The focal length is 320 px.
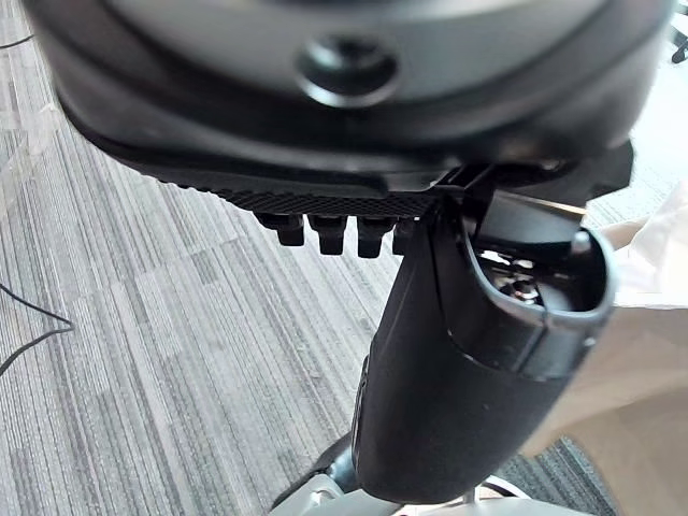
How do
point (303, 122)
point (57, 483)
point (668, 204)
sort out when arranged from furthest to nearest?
1. point (57, 483)
2. point (668, 204)
3. point (303, 122)

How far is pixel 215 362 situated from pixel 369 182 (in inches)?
22.79

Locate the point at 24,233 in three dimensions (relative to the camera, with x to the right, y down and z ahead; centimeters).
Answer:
(-63.9, -8.0, 60.3)

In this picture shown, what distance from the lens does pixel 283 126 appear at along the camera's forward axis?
1.90 inches

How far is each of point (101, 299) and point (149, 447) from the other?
0.893 feet

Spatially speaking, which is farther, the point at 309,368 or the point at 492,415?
the point at 309,368

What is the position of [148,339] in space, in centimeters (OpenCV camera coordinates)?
(-36.2, 11.0, 55.4)

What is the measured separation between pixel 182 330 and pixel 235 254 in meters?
0.17

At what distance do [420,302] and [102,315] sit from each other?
0.68m

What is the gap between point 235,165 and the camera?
5.4 cm

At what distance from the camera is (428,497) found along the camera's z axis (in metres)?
0.09

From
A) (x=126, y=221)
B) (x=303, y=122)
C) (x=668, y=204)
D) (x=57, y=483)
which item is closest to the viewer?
(x=303, y=122)

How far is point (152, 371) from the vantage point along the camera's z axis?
53.5 cm

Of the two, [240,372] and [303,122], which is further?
[240,372]

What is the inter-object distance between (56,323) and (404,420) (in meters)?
0.71

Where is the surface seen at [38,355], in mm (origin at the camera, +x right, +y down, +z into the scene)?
(-527, 131, 521)

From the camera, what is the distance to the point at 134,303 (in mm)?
575

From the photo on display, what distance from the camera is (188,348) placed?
0.56 metres

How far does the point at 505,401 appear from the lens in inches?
2.38

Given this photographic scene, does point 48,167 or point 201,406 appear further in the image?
point 48,167

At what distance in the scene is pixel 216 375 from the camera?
1.789 ft

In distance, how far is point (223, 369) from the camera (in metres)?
0.55

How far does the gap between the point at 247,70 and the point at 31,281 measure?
2.545ft
